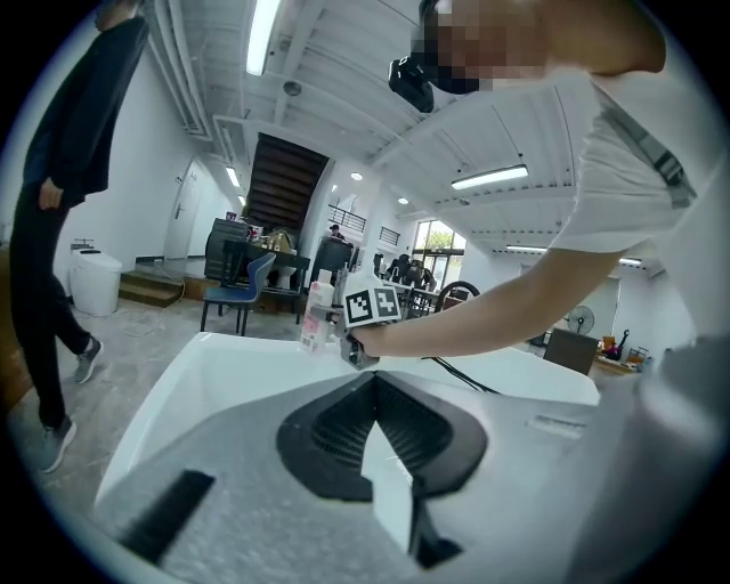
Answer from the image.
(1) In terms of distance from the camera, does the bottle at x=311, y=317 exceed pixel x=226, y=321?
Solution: No.
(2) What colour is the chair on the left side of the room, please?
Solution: Blue
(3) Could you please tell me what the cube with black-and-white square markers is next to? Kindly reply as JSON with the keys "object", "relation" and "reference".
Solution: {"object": "cube with black-and-white square markers", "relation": "next to", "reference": "pink and white bottle"}
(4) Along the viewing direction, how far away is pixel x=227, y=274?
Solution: 2.01 m or so.
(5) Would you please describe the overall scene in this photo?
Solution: This is a fisheye view of a bright indoor room with white walls and ceiling lights, seen from just above a white tabletop with a gripper's black jaws in the foreground. A person in a white top reaches across the table beside a cube with black-and-white markers, while someone in dark clothes stands on the left. Chairs, desks and assorted equipment fill the background.
